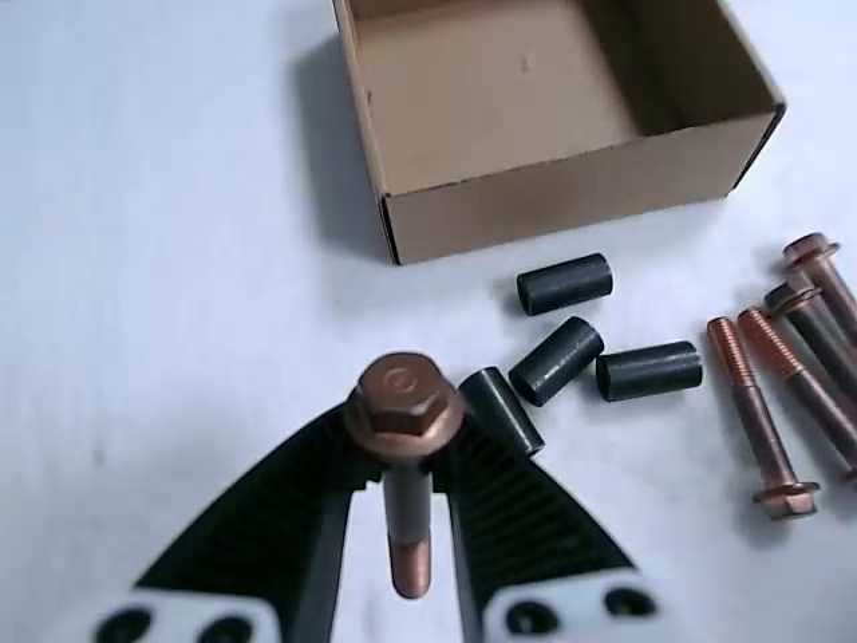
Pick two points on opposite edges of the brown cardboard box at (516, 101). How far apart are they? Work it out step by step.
Real size ≈ 15.2 cm
Opposite edges: (361, 134), (755, 53)
Apparent size = √((755 − 361)² + (134 − 53)²) = 402 px
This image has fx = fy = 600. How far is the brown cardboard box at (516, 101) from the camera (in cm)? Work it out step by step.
Distance from the camera = focal length × real size ÷ apparent size = 600 × 15.2 ÷ 402 = 22.7 cm
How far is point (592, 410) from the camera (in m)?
0.231
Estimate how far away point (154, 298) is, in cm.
26.4
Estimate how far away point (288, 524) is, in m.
0.092
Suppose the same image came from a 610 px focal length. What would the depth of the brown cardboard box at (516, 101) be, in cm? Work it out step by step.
Distance from the camera = focal length × real size ÷ apparent size = 610 × 15.2 ÷ 402 = 23.1 cm
